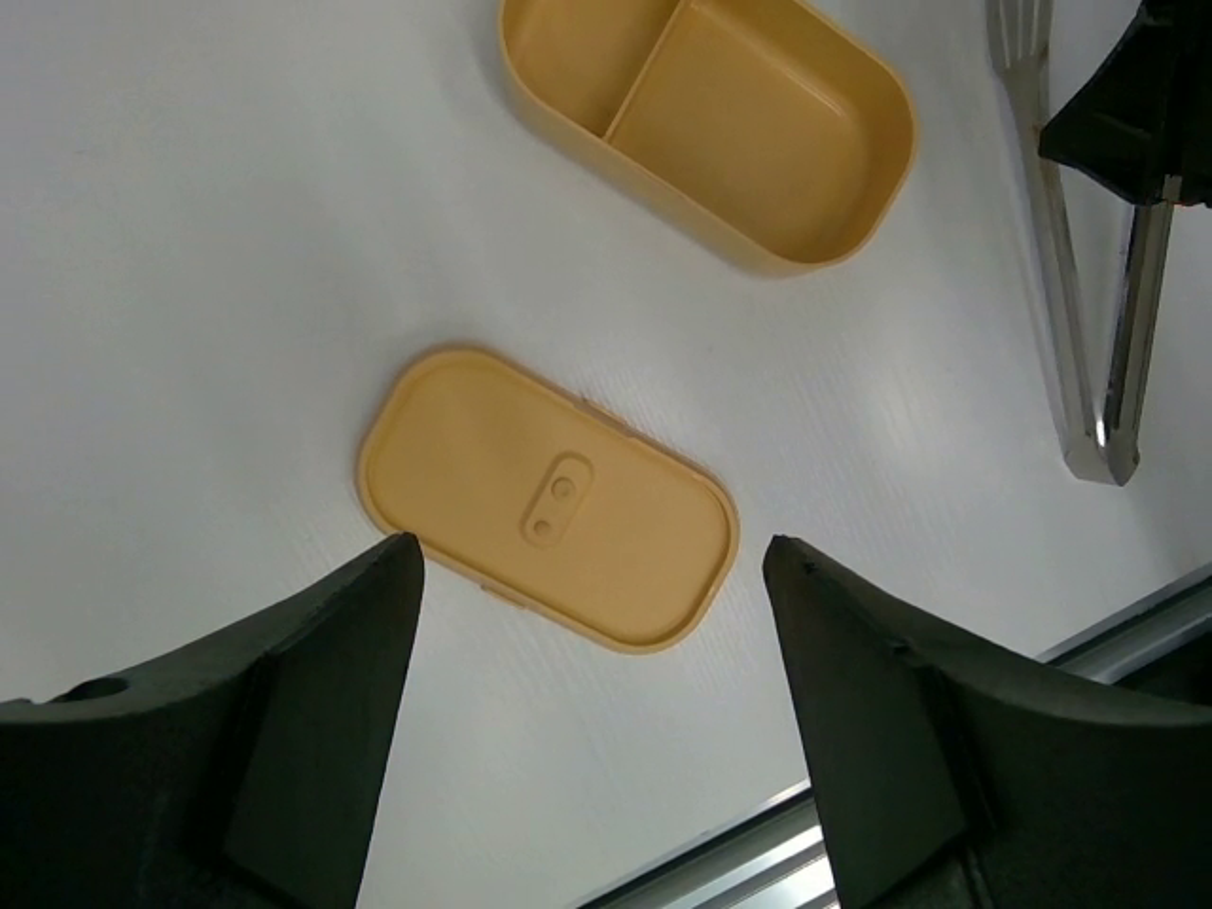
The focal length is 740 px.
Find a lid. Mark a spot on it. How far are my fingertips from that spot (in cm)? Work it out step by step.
Where the fingertips would meet: at (599, 557), depth ≈ 14.9 cm
Lid: at (519, 483), depth ≈ 35.1 cm
Ahead = object depth − fingertip depth = 35.1 − 14.9 = 20.2 cm
Right of the fingertips ≈ -4.0 cm
Down from the fingertips ≈ -0.9 cm
Straight-line distance = √(ahead² + right² + down²) = √(20.2² + (-4.0)² + (-0.9)²) = 20.6 cm
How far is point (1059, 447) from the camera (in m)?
0.398
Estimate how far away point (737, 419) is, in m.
0.371
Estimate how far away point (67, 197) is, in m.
0.319
